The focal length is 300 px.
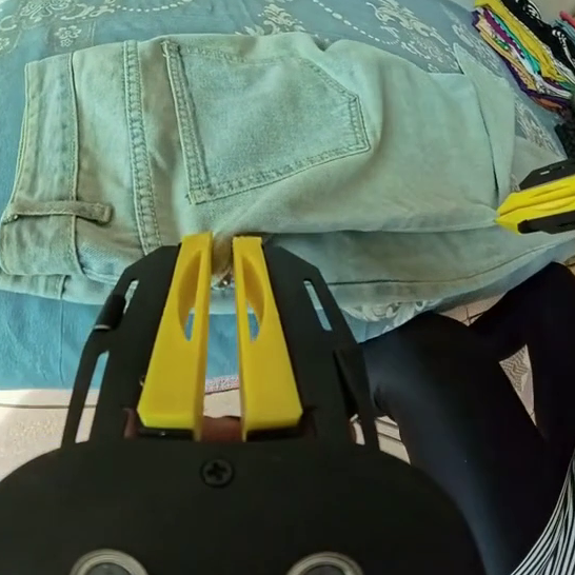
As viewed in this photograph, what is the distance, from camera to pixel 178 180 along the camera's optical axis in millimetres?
254

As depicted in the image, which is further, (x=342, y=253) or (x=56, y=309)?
(x=342, y=253)

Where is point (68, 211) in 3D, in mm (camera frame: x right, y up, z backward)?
(-188, 64, -204)

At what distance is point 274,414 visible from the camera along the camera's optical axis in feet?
0.221

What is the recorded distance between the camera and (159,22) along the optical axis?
1.086 ft

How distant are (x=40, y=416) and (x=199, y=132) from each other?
995 mm

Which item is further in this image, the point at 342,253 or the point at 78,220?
the point at 342,253

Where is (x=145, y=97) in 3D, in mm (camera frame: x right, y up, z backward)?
(-142, 200, -244)

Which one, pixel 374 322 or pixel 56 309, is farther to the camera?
pixel 374 322

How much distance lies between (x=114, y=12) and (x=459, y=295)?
2.391ft

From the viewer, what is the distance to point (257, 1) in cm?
42.2

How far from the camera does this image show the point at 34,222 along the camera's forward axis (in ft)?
0.618

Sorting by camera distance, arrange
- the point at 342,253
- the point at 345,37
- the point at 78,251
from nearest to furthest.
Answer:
the point at 78,251 → the point at 342,253 → the point at 345,37

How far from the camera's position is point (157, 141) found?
9.72 inches

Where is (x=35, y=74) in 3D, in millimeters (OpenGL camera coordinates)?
(-290, 253, -203)

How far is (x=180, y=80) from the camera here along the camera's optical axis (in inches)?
10.47

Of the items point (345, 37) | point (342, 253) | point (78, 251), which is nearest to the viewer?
point (78, 251)

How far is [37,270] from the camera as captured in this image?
188mm

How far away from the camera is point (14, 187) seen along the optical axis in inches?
8.20

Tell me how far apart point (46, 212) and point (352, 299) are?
31.3 cm

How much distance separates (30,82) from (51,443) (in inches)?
39.41

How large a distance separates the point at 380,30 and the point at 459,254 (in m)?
0.575

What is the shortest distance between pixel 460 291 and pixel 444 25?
101.6 cm
